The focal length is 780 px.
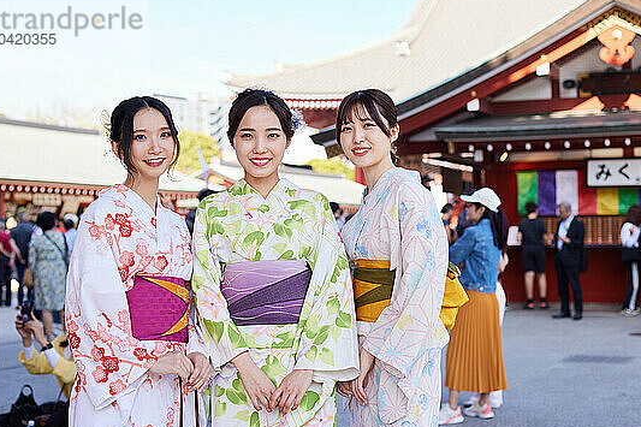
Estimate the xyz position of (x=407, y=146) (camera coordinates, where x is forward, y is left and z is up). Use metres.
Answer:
(12.79, -1.42, 1.10)

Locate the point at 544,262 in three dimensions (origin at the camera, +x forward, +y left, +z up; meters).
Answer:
(11.98, -3.45, -0.76)

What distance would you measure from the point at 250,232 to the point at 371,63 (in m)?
18.2

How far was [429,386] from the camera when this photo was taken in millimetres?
2988

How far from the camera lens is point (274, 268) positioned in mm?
2781

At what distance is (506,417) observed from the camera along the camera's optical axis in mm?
5820

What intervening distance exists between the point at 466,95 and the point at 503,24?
32.7 ft

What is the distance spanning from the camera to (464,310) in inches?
229

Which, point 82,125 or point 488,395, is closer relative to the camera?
point 488,395

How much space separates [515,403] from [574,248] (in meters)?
5.29

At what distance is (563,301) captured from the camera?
11.3m

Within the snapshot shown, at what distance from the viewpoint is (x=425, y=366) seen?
297 cm

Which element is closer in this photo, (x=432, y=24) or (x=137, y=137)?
(x=137, y=137)

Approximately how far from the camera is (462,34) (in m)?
20.8

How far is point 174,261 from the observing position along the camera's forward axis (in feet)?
9.40

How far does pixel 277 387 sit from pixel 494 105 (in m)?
10.5

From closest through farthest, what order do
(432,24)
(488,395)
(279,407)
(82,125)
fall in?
1. (279,407)
2. (488,395)
3. (432,24)
4. (82,125)

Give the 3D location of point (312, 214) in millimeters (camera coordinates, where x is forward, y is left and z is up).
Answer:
(2878, 31, -5)

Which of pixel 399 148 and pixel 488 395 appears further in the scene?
pixel 399 148

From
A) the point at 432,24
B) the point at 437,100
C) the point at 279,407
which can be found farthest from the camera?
the point at 432,24

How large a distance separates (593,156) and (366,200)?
9.95m

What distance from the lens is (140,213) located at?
2.88m

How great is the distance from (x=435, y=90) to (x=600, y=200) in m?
3.12
